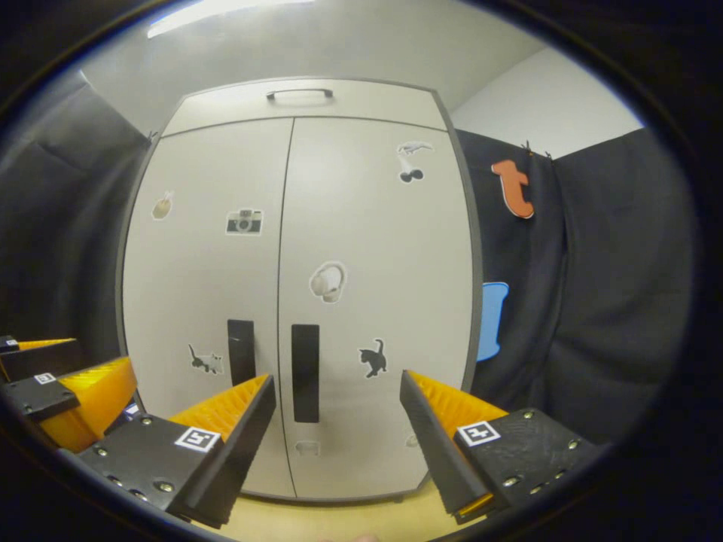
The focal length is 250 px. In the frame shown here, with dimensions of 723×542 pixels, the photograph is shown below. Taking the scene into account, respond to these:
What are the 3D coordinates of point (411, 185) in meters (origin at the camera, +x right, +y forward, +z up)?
(0.069, 0.302, 0.129)

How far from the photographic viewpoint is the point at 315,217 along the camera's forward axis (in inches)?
11.03

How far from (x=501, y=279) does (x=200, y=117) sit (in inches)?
36.76

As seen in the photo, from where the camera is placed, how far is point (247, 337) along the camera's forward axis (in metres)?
0.242

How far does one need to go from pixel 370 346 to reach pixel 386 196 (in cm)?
21.0

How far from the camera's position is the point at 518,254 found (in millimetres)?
719

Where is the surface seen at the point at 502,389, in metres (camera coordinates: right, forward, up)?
(0.548, 0.692, -0.492)

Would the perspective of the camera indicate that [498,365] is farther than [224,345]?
Yes

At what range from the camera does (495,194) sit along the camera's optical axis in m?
0.710

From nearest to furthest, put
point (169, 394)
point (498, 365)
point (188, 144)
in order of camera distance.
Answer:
1. point (169, 394)
2. point (188, 144)
3. point (498, 365)

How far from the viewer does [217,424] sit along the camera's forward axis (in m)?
0.076

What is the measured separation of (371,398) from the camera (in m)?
0.265

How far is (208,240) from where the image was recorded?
258mm

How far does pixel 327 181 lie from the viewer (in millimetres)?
288

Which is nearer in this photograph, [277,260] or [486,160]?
[277,260]

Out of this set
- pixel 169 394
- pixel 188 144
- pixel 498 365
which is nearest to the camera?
pixel 169 394

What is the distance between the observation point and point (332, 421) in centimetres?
25.7

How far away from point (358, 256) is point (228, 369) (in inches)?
8.93

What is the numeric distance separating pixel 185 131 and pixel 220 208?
0.225 metres

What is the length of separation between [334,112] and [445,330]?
402mm

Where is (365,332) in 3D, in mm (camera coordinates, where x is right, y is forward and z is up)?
(6, 272, -80)

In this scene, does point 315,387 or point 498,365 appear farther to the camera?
point 498,365

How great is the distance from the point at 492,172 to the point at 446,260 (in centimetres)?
68.1
